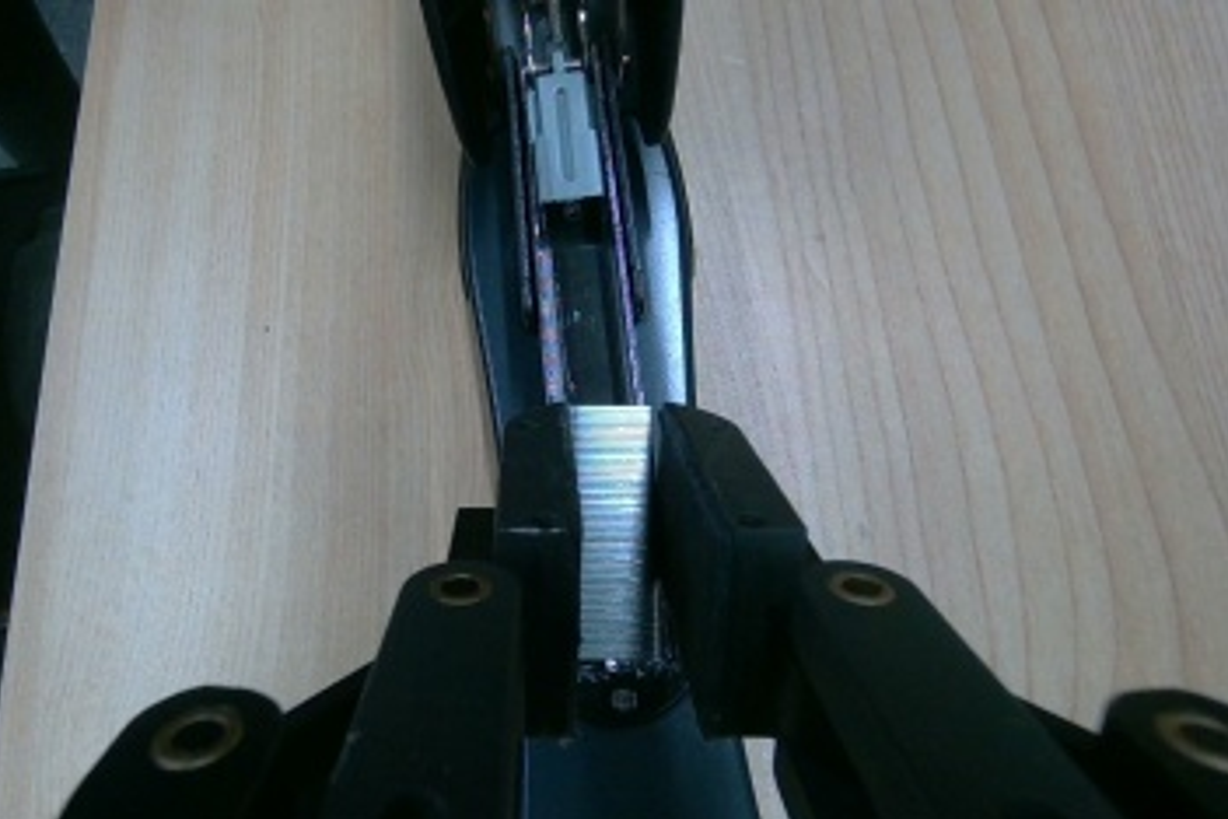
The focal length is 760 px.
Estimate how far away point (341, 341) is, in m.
0.184
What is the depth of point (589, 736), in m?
0.140
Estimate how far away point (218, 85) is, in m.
0.210
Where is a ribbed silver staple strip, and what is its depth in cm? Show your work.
Pixel: (607, 428)
Edges: (610, 407), (614, 659)
Size in pixels = √((614 − 610)² + (659 − 407)²) = 252 px
Real size ≈ 3.3 cm
Depth = focal length × real size ÷ size in pixels = 760 × 3.3 ÷ 252 = 10.0 cm
